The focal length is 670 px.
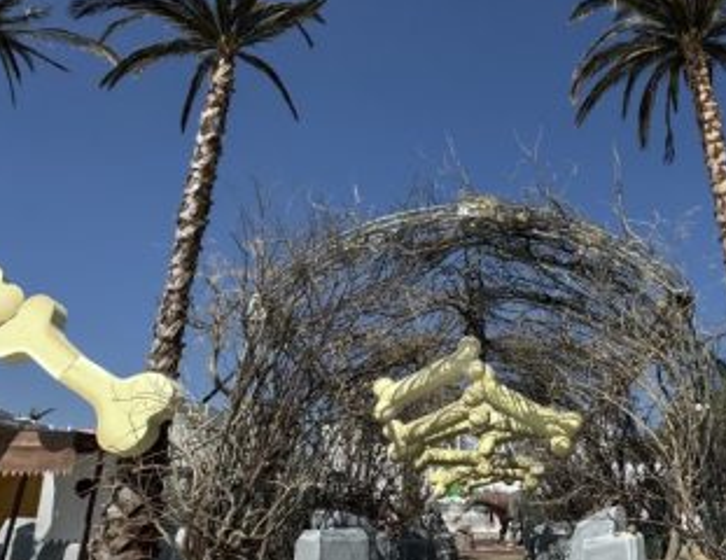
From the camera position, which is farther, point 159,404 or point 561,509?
point 561,509

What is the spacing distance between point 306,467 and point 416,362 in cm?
357

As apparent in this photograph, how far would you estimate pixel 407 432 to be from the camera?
36.5ft

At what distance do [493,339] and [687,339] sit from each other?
422 centimetres

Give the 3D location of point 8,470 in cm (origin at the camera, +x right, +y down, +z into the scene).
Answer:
(-468, 259, 1034)

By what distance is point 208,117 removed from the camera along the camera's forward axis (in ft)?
33.8

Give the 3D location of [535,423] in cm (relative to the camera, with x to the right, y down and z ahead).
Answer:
(273, 224, 1015)

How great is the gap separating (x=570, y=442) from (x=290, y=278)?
5.06 m

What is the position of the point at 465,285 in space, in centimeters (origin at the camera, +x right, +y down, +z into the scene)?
(169, 9, 1052)

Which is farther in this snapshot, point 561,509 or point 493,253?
point 561,509

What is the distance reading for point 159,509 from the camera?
27.5 feet

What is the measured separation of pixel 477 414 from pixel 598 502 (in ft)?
7.84

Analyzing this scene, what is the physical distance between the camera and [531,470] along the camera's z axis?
44.3 feet

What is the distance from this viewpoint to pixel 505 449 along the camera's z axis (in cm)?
1378

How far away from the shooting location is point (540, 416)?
1004cm

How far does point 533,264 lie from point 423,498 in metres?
8.76

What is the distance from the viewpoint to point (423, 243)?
9.87 meters

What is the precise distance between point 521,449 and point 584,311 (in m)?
5.49

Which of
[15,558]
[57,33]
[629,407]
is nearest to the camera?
[629,407]

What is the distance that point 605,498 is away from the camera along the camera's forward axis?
9.38 metres

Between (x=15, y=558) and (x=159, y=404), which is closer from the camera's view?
(x=159, y=404)

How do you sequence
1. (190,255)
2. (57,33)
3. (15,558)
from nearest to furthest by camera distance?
1. (190,255)
2. (57,33)
3. (15,558)

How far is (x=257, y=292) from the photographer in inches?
331
